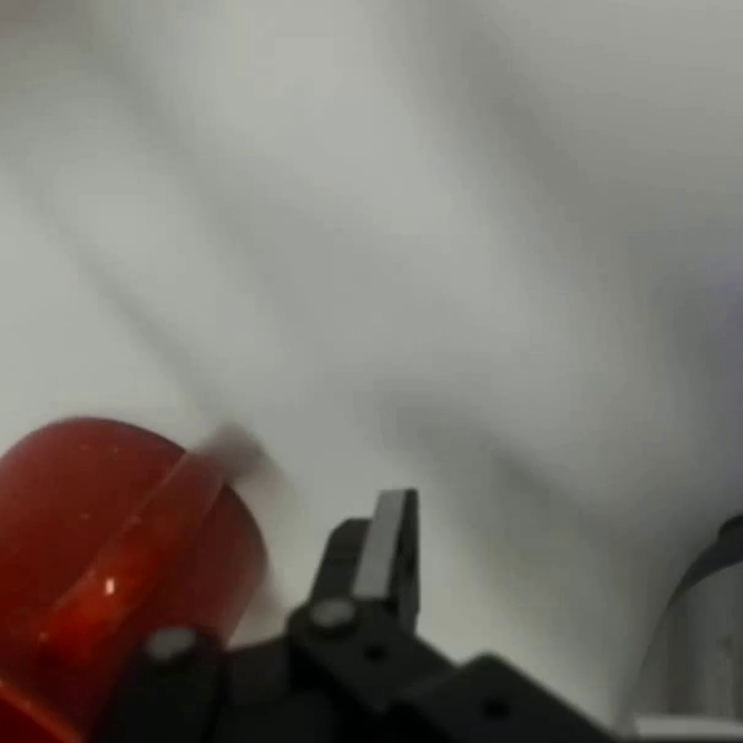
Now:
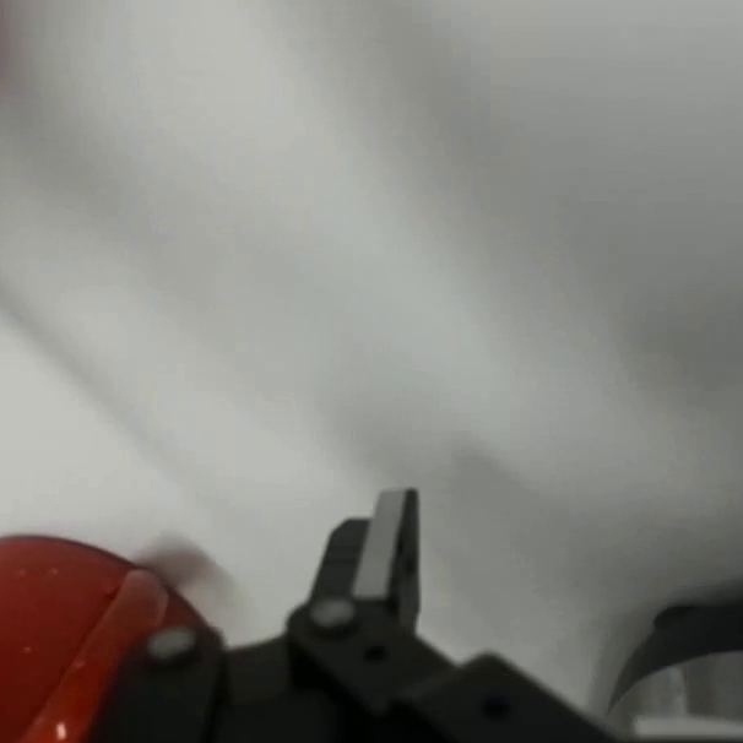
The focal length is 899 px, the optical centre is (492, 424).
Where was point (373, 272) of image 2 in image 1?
[451, 143]
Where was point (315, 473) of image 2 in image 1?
[376, 364]
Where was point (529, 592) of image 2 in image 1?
[579, 506]
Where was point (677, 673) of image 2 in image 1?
[728, 573]
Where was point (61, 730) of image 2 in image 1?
[110, 585]
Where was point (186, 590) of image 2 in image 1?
[239, 485]
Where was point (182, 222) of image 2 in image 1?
[268, 83]
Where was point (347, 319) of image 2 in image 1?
[421, 193]
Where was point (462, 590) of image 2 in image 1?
[513, 500]
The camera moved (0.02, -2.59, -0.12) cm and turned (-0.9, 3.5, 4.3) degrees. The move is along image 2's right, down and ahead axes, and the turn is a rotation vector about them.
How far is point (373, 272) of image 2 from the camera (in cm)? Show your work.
Match in image 1: (451, 143)
Lens distortion: small
Without the rotation = (451, 143) rotated by (0.9, -3.5, -4.3) degrees = (374, 132)
Shift in y = 132 - 272 = -140 px
Pixels from centre = 132 - 424 = -292 px
Depth = (focal length * move down - pixels from centre * move ahead) / shift = (899 * (-2.59) - (-292) * (-0.12)) / (-140) = (-2328.41 - 35.04) / (-140) = -2363.45 / (-140) = 16.9 cm
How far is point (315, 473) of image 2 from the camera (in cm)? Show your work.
Match in image 1: (376, 364)
Lens distortion: small
Without the rotation = (376, 364) rotated by (0.9, -3.5, -4.3) degrees = (315, 360)
Shift in y = 360 - 473 = -113 px
Pixels from centre = 360 - 424 = -64 px
Depth = (focal length * move down - pixels from centre * move ahead) / shift = (899 * (-2.59) - (-64) * (-0.12)) / (-113) = (-2328.41 - 7.68) / (-113) = -2336.09 / (-113) = 20.7 cm
